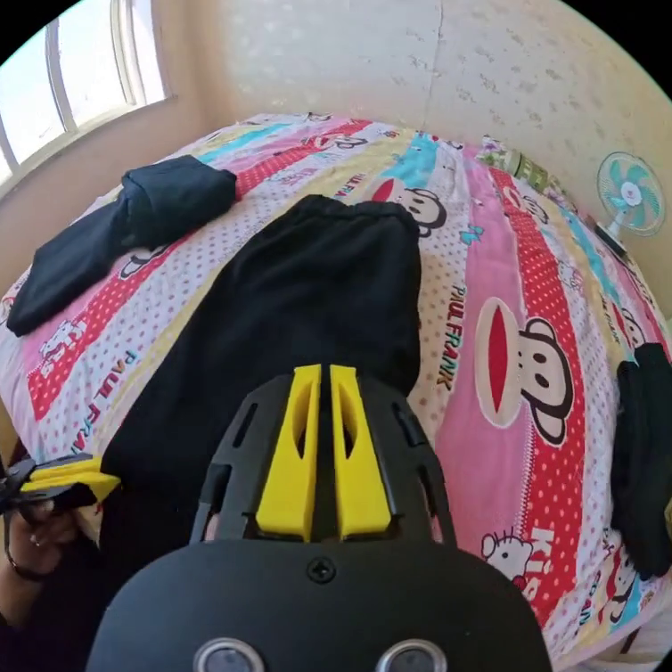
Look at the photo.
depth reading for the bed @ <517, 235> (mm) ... 505
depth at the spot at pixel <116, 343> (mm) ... 259
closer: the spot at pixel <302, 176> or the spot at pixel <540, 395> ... spot at pixel <540, 395>
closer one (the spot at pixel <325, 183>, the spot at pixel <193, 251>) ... spot at pixel <193, 251>
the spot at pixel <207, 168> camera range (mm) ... 461
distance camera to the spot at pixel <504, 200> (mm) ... 660
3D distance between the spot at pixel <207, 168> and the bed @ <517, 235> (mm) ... 732
